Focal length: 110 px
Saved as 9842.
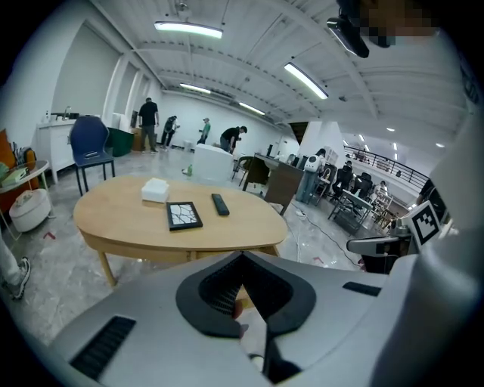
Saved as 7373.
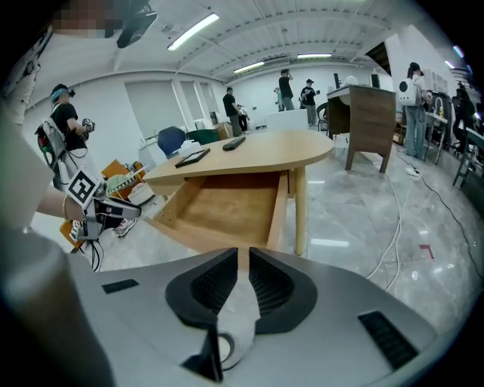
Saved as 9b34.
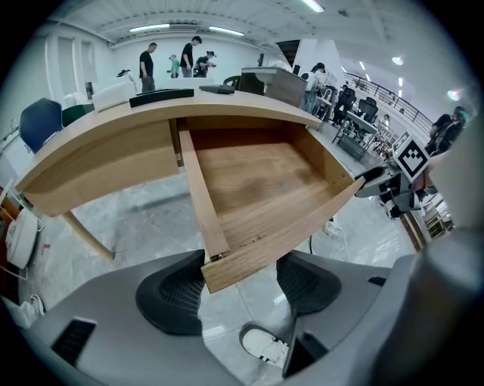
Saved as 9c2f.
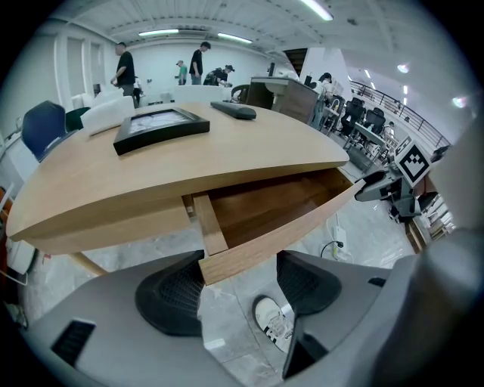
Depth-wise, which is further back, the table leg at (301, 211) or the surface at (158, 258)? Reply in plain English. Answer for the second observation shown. Between the surface at (158, 258) and the table leg at (301, 211), the one that lies farther from the camera is the surface at (158, 258).
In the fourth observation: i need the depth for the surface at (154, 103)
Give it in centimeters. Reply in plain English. The surface at (154, 103) is at a depth of 317.7cm.
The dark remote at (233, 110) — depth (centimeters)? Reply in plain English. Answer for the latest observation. The camera sees the dark remote at (233, 110) at a depth of 20.7cm.
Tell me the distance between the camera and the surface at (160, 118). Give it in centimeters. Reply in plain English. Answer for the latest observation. The depth of the surface at (160, 118) is 13.4cm.
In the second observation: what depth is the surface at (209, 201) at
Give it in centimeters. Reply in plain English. The surface at (209, 201) lies at roughly 36.6cm from the camera.
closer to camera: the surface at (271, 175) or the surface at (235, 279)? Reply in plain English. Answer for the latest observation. Of the surface at (271, 175) and the surface at (235, 279), nearest the camera position is the surface at (271, 175).
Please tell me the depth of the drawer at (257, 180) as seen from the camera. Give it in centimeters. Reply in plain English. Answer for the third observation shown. The photo places the drawer at (257, 180) at a depth of 16.1cm.
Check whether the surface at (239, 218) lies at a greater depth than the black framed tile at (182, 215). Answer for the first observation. yes
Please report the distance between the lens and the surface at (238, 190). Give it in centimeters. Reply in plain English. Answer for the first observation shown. The distance from the camera to the surface at (238, 190) is 80.5cm.
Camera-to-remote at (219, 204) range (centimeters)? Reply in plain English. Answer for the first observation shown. From where the picture was taken, the remote at (219, 204) is about 51.2cm away.
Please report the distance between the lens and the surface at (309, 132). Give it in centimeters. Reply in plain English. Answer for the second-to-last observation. The camera depth at the surface at (309, 132) is 22.6cm.
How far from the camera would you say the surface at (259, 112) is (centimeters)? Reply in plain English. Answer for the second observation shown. The distance between the lens and the surface at (259, 112) is 469.5cm.
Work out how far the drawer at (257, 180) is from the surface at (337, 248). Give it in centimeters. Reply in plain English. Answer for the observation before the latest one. The actual distance between the drawer at (257, 180) and the surface at (337, 248) is close to 69.8cm.
